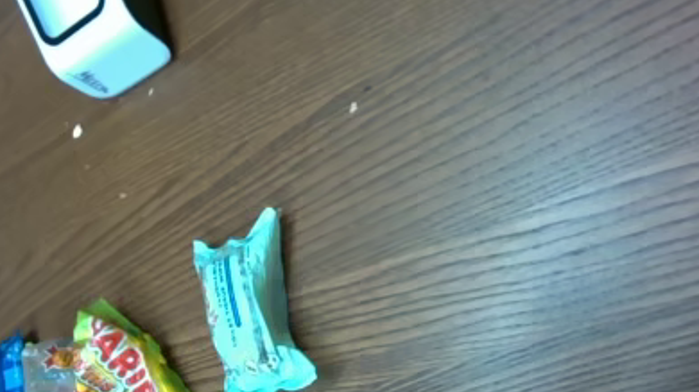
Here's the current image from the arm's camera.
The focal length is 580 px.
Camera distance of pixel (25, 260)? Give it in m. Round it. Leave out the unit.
0.52
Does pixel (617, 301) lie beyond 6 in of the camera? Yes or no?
yes
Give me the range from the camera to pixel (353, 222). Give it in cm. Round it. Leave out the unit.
39
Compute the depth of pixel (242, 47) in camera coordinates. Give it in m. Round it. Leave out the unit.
0.45
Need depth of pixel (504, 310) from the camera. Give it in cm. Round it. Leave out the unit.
34
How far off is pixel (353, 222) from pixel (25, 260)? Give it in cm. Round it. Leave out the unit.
34
